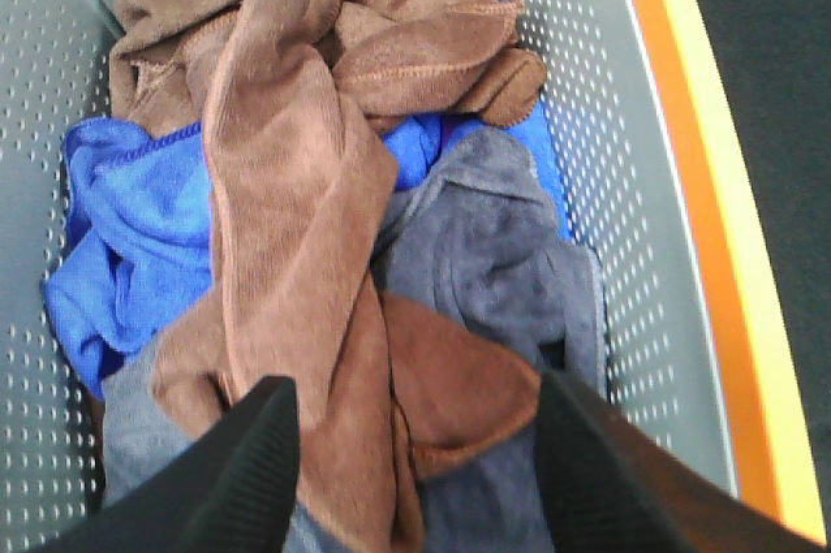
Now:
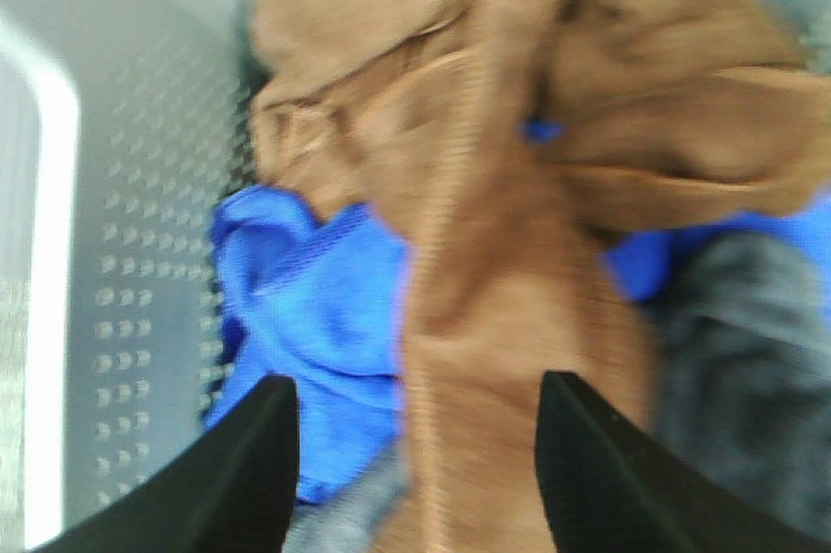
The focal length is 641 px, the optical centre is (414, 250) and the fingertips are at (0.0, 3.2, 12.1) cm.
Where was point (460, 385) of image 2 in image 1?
[249, 188]
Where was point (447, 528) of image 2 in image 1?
[237, 284]
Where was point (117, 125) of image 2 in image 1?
out of view
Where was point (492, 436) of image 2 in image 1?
[272, 226]
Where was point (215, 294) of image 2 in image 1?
[64, 199]
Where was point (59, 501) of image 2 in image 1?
out of view
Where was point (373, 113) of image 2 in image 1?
[200, 41]
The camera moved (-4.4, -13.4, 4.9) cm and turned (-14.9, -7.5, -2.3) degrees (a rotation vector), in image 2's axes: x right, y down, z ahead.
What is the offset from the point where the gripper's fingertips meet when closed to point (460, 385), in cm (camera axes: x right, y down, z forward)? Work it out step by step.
Match in image 1: (249, 188)
Lens distortion: small
Corrected for the turn = (249, 188) rotated by (14.9, 7.5, 2.3) degrees = (335, 10)
Parallax in y = 10 - 385 = -375 px
Pixels from centre = 10 - 250 = -240 px
Depth = (focal length * move down - pixels from centre * move ahead) / parallax = (641 * (-13.4) - (-240) * 4.9) / (-375) = (-8589.4 - (-1176)) / (-375) = -7413.4 / (-375) = 19.8 cm
Right of the camera = (x - centre x) * depth / focal length = (460 - 414) * 19.8 / 641 = 1.4 cm
Down from the camera = (y - centre y) * depth / focal length = (385 - 250) * 19.8 / 641 = 4.2 cm
Offset = (right, down, depth) - fingertips = (1.4, 4.2, 19.8) - (0.0, 3.2, 12.1) = (1.4, 1.0, 7.7) cm
Between the fingers? no
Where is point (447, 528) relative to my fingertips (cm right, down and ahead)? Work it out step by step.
Match in image 1: (237, 284)
Lens distortion: small
Corrected for the turn = (237, 284) rotated by (14.9, 7.5, 2.3) degrees = (324, 111)
Parallax in y = 111 - 528 = -417 px
Pixels from centre = 111 - 250 = -139 px
Depth = (focal length * move down - pixels from centre * move ahead) / parallax = (641 * (-13.4) - (-139) * 4.9) / (-417) = (-8589.4 - (-681.1)) / (-417) = -7908.3 / (-417) = 19.0 cm
Right of the camera = (x - centre x) * depth / focal length = (447 - 414) * 19.0 / 641 = 1.0 cm
Down from the camera = (y - centre y) * depth / focal length = (528 - 250) * 19.0 / 641 = 8.2 cm
Offset = (right, down, depth) - fingertips = (1.0, 8.2, 19.0) - (0.0, 3.2, 12.1) = (1.0, 5.0, 6.9) cm
Between the fingers? no
